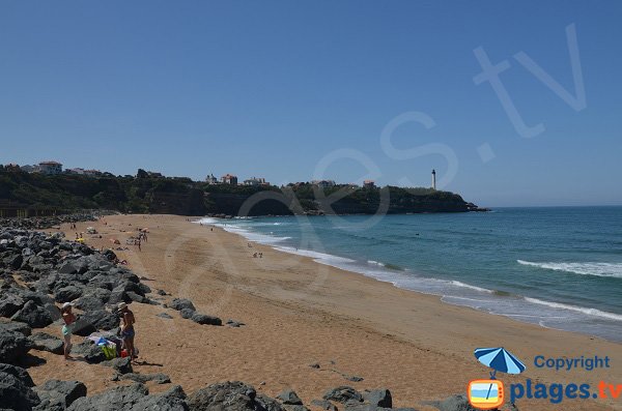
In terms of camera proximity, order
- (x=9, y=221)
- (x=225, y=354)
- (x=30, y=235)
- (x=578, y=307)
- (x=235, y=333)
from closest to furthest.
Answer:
(x=225, y=354)
(x=235, y=333)
(x=578, y=307)
(x=30, y=235)
(x=9, y=221)

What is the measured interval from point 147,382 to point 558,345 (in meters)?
12.3

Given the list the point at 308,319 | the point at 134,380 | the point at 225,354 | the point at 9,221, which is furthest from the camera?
the point at 9,221

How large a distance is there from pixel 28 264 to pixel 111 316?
29.4ft

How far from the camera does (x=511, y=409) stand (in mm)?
7957

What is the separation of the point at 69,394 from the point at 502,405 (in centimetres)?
723

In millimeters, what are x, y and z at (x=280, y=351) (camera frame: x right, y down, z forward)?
(-762, 3643, 10891)

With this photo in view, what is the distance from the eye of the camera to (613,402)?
9742mm

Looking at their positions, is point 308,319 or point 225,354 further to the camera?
point 308,319

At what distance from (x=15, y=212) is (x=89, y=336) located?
6210 centimetres

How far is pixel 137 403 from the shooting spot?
512cm

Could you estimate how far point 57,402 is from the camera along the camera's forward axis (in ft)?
18.3

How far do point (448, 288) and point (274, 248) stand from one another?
68.6 ft

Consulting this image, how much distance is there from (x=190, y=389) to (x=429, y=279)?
21427 millimetres

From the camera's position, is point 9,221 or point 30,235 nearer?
point 30,235

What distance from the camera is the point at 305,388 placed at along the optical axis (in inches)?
332

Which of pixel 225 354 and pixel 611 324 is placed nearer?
pixel 225 354

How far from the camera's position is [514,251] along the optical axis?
42.7 metres

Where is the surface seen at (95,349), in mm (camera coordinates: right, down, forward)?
(-4300, 2880, 8734)

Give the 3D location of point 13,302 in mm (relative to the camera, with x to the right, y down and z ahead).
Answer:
(-6850, 2247, 10078)

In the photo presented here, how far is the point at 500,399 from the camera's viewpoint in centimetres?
721

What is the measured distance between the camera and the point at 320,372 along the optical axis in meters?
9.52

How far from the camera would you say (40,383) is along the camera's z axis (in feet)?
23.7
